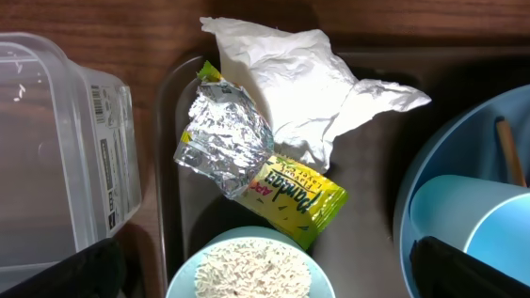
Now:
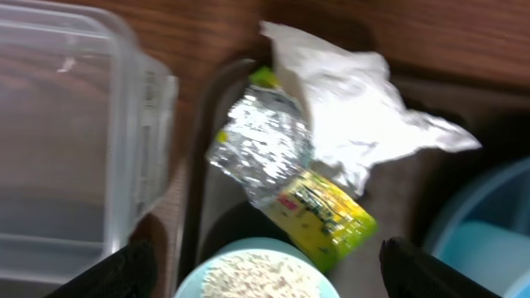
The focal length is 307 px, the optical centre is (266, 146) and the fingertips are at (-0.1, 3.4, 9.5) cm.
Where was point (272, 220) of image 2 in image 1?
[249, 208]
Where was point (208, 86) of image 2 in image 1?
[162, 90]
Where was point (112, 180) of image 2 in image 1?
[72, 197]
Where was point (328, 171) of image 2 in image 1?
[294, 152]
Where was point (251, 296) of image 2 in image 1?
[243, 284]
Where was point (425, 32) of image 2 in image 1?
[364, 0]
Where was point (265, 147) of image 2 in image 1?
[230, 139]
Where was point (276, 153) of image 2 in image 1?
[241, 143]
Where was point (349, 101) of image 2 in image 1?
[299, 80]
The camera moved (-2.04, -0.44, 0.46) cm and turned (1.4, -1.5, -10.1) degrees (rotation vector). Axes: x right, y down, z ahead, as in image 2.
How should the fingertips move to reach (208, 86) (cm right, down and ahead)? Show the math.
Same point in image 1: (162, 90)
Lens distortion: small
Without the rotation = (162, 90) rotated by (-1.4, 1.5, 10.1) degrees = (182, 82)
Shift in x = 182 − 208 = -26 px
Pixels from centre = 182 − 266 = -84 px
Depth = (focal length × move right − pixels from centre × move ahead) ÷ shift = (307 × (-2.04) − (-84) × 0.46) ÷ (-26) = (-626.28 − (-38.64)) ÷ (-26) = -587.64 ÷ (-26) = 22.6 cm
Right of the camera = (x − centre x) × depth ÷ focal length = (208 − 266) × 22.6 ÷ 307 = -4.3 cm
Down from the camera = (y − centre y) × depth ÷ focal length = (86 − 146) × 22.6 ÷ 307 = -4.4 cm
From the fingertips = (right, down, depth) − fingertips = (-4.3, -4.4, 22.6) − (-0.1, 3.4, 9.5) = (-4.2, -7.8, 13.1) cm
Between the fingers? no
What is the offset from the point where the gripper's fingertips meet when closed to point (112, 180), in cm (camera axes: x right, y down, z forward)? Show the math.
Same point in image 1: (72, 197)
Lens distortion: small
Without the rotation = (72, 197) rotated by (-1.4, 1.5, 10.1) degrees = (76, 170)
Shift in x = 76 − 112 = -36 px
Pixels from centre = 76 − 266 = -190 px
Depth = (focal length × move right − pixels from centre × move ahead) ÷ shift = (307 × (-2.04) − (-190) × 0.46) ÷ (-36) = (-626.28 − (-87.4)) ÷ (-36) = -538.88 ÷ (-36) = 15.0 cm
Right of the camera = (x − centre x) × depth ÷ focal length = (112 − 266) × 15.0 ÷ 307 = -7.5 cm
Down from the camera = (y − centre y) × depth ÷ focal length = (180 − 146) × 15.0 ÷ 307 = 1.7 cm
From the fingertips = (right, down, depth) − fingertips = (-7.5, 1.7, 15.0) − (-0.1, 3.4, 9.5) = (-7.4, -1.7, 5.5) cm
Between the fingers? no
